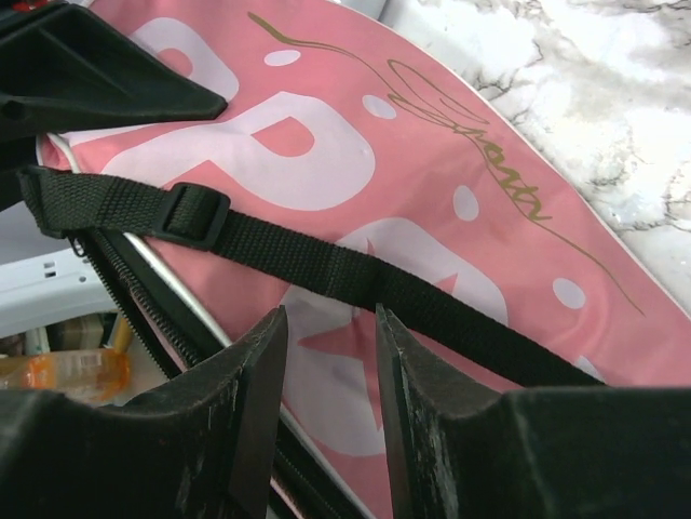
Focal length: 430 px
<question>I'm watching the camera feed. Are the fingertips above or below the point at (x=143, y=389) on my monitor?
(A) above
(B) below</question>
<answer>A</answer>
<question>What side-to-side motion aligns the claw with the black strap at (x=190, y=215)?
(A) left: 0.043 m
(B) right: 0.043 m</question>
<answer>A</answer>
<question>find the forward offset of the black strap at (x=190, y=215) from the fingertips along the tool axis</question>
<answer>0.015 m.</answer>
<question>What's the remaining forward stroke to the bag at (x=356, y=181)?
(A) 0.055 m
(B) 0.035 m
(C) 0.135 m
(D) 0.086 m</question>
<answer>A</answer>
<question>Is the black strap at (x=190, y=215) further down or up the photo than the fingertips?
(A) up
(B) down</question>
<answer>A</answer>
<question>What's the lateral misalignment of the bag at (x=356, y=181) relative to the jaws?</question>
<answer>Right: 0.010 m.</answer>
